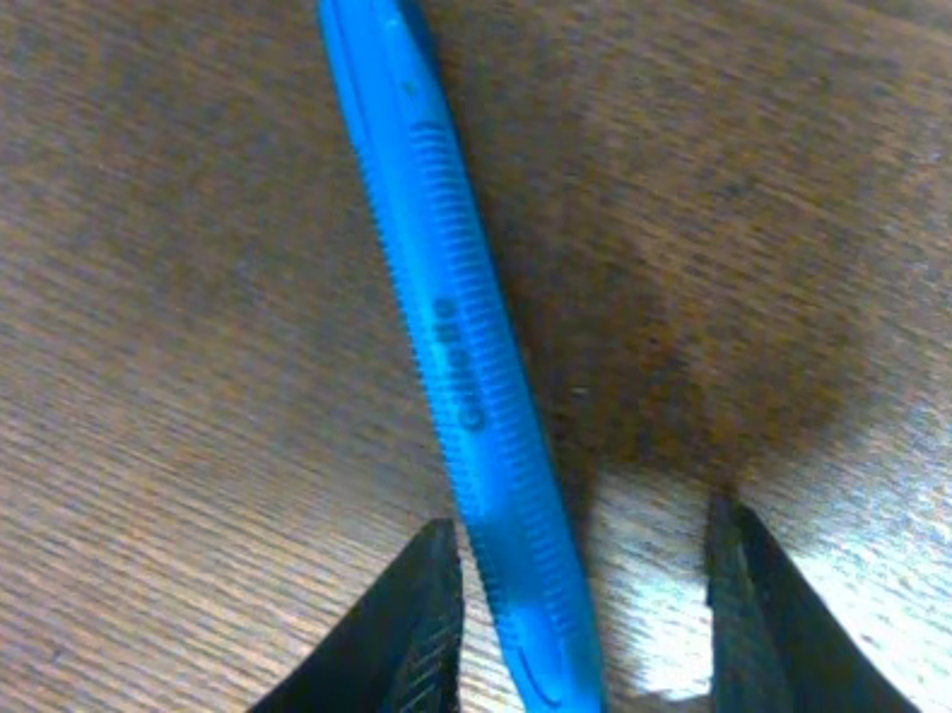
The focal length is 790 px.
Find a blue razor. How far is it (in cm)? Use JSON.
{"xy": [372, 18], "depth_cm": 8.6}
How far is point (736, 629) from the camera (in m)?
0.08
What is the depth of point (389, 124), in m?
0.09
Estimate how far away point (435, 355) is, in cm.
8.7
